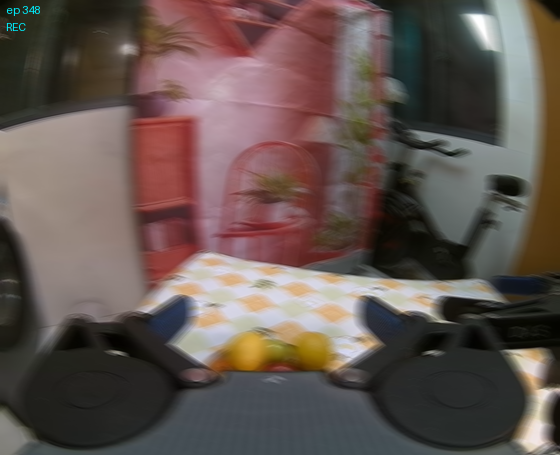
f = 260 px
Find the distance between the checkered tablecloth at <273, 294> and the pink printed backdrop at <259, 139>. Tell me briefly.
Estimated: 60.7 centimeters.
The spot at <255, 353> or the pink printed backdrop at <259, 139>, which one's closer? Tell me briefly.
The spot at <255, 353>, I think.
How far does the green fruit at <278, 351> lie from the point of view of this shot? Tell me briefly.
Roughly 34.0 centimeters.
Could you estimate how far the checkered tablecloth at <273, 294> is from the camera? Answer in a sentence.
It's roughly 56.7 centimeters from the lens.
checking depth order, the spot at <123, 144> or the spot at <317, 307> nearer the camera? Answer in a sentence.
It looks like the spot at <317, 307> is nearer.
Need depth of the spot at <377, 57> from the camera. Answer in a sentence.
The spot at <377, 57> sits about 109.0 centimeters away.
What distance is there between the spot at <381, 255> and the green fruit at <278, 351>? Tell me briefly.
Straight line: 138.3 centimeters.
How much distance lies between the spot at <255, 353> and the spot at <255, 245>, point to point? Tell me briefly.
Roughly 80.7 centimeters.
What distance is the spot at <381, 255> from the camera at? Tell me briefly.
Roughly 155.2 centimeters from the viewpoint.
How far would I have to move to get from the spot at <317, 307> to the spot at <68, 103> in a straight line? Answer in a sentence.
It's about 127.6 centimeters.
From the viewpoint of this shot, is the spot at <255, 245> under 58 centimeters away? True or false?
False.
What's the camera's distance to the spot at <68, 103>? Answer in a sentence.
I'd say 77.7 centimeters.
